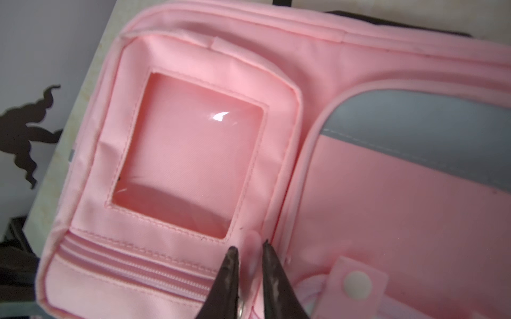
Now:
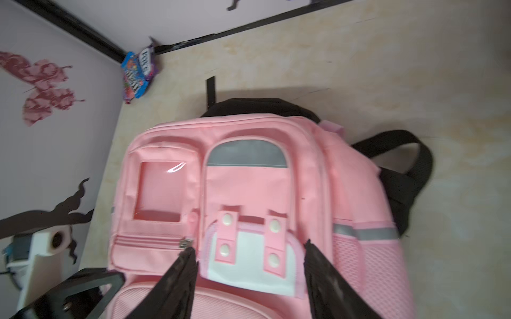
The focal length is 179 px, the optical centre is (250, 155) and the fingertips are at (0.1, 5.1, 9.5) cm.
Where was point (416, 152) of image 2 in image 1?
out of view
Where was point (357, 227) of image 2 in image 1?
out of view
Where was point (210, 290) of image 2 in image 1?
out of view
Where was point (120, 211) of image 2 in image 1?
[81, 174]
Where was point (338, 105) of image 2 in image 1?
out of view
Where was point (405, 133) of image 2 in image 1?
out of view
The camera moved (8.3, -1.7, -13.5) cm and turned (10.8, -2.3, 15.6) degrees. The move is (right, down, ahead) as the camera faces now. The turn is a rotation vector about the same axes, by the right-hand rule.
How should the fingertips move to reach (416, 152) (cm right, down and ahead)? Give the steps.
Same point in image 1: out of view, so can't triangulate
Estimated depth ≈ 21.8 cm
Right of the camera ≈ 20.4 cm
Down from the camera ≈ -0.3 cm
From the fingertips = (right, down, depth) − fingertips = (20.4, -0.3, 21.8) − (0.1, 5.1, 9.5) = (20.3, -5.4, 12.3) cm
Between the fingers? no
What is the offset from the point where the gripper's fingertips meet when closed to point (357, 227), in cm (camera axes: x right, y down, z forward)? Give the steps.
Same point in image 1: out of view, so can't triangulate
Estimated depth ≈ 16.4 cm
Right of the camera ≈ 9.9 cm
Down from the camera ≈ 6.2 cm
From the fingertips = (right, down, depth) − fingertips = (9.9, 6.2, 16.4) − (0.1, 5.1, 9.5) = (9.8, 1.1, 6.9) cm
Between the fingers? no
